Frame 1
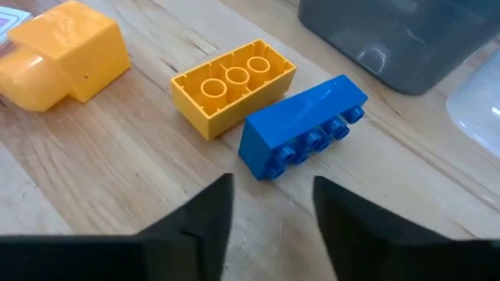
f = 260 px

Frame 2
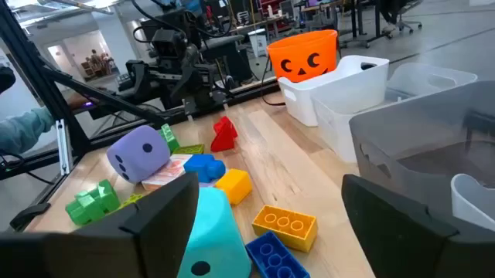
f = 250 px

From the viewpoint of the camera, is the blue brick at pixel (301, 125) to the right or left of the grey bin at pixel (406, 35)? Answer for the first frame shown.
left
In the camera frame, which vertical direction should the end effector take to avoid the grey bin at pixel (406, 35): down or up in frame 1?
down
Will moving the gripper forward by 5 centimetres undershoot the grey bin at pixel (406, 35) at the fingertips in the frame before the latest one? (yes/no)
yes
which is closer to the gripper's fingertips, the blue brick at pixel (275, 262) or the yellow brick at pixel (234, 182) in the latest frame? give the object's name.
the blue brick
